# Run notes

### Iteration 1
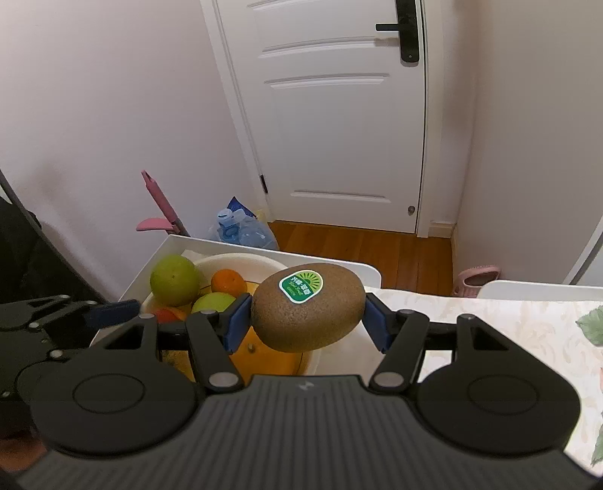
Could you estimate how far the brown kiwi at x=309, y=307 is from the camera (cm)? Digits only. 11.6

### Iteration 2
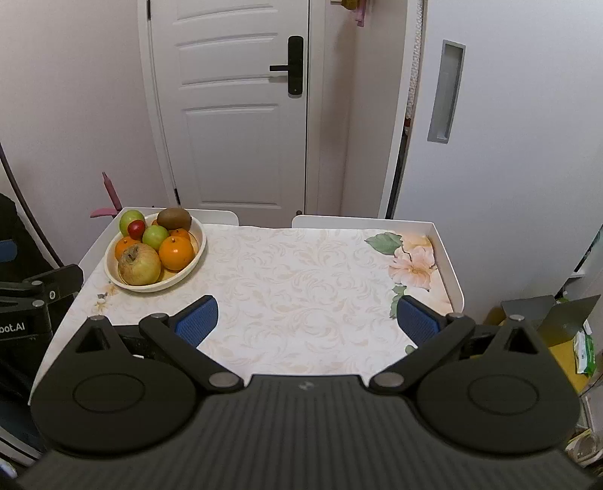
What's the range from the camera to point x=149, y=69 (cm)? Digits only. 104.9
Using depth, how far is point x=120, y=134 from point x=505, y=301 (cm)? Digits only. 167.4
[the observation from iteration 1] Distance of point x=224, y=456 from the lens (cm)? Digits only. 3.4
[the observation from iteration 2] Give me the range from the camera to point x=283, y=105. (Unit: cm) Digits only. 118.8
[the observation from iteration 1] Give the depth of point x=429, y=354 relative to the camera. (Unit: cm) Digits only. 21.7
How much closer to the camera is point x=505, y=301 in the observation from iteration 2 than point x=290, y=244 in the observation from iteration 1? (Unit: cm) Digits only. 66.9
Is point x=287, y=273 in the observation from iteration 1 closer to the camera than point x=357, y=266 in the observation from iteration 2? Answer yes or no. Yes
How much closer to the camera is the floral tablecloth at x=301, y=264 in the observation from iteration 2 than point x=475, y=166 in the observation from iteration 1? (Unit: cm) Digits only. 40.6
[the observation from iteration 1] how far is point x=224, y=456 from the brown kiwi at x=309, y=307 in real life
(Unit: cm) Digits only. 8.3
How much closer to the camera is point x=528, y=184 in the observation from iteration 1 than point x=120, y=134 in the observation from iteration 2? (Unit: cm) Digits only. 58.4
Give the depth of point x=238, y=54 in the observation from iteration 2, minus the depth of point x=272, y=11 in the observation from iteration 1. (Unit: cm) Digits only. 25.1
